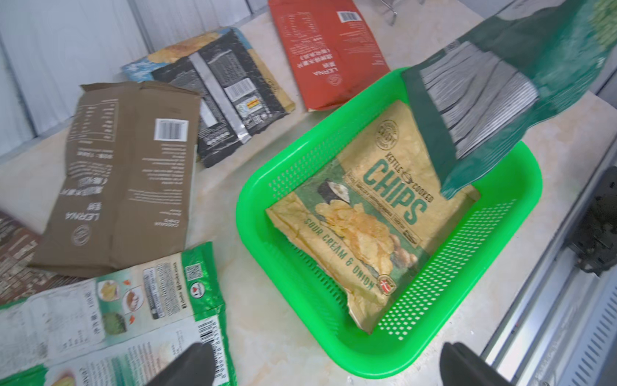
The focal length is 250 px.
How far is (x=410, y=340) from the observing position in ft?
0.804

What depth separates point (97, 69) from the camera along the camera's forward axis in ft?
1.391

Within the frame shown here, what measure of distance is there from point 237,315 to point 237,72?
0.355 metres

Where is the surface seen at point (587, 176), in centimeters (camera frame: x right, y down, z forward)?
(51.2, -3.0, 43.2)

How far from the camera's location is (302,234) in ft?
1.065

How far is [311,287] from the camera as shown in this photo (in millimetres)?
329

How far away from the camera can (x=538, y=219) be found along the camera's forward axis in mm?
397

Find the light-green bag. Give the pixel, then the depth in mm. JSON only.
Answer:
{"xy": [92, 319], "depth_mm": 297}

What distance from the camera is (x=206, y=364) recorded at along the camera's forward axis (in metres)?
0.085

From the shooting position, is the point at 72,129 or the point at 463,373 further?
the point at 72,129

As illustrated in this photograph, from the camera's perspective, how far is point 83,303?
0.301 metres

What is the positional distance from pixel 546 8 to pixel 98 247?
50.7cm

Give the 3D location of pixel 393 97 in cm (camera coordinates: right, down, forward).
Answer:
(13.8, -14.3, 39.8)

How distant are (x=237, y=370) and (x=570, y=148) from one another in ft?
2.207

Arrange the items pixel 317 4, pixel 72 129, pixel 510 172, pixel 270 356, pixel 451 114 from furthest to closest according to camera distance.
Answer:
pixel 317 4, pixel 72 129, pixel 510 172, pixel 270 356, pixel 451 114

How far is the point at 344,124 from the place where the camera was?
0.353m

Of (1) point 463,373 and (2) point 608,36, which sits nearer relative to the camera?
(1) point 463,373

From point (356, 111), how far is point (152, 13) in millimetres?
379
